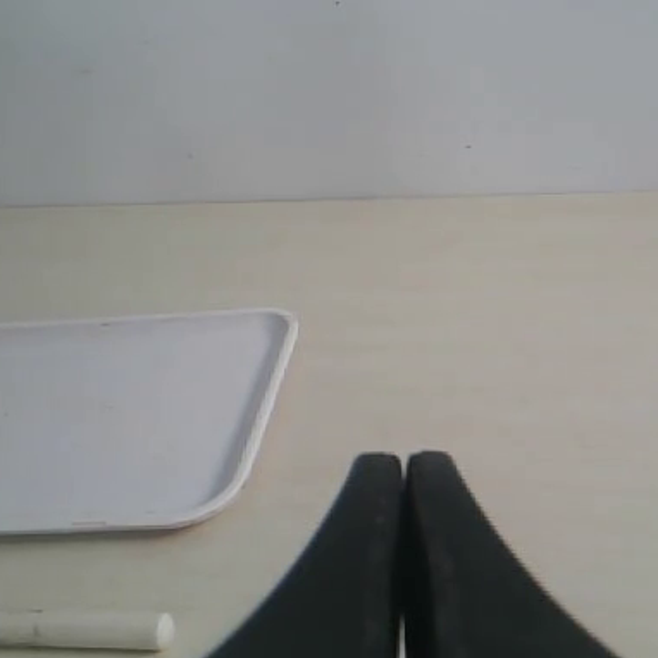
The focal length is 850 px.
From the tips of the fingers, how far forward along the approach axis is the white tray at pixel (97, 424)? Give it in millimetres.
320 mm ahead.
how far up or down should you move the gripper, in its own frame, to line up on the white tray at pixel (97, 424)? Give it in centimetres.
It's 16.9 cm down in the gripper's frame.
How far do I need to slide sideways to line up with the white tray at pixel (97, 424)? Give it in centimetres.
I'd say 16.7 cm left.
